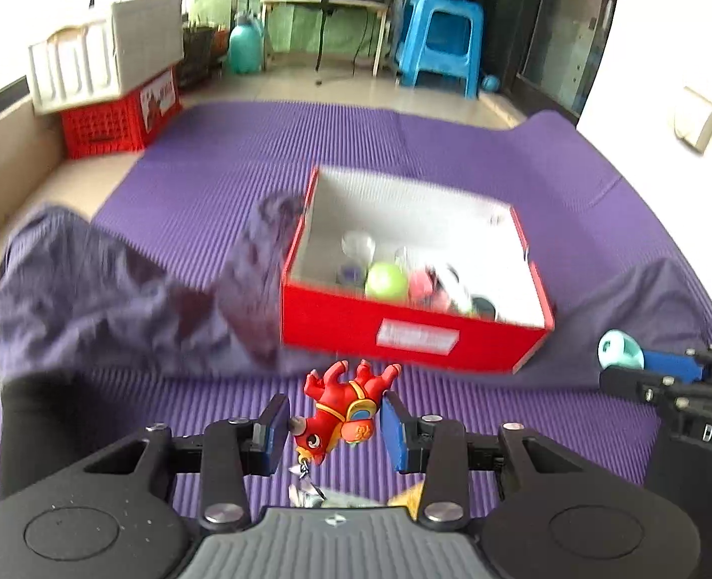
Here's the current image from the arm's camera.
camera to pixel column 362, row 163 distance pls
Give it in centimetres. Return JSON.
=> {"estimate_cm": 75.6}
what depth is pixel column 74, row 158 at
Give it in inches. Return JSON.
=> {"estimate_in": 27.9}
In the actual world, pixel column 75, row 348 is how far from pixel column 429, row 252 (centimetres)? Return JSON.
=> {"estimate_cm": 46.9}
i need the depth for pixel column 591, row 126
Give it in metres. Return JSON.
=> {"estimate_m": 0.773}
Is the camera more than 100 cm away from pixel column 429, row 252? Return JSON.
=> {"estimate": false}
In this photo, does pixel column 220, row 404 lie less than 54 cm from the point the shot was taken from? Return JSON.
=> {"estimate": true}
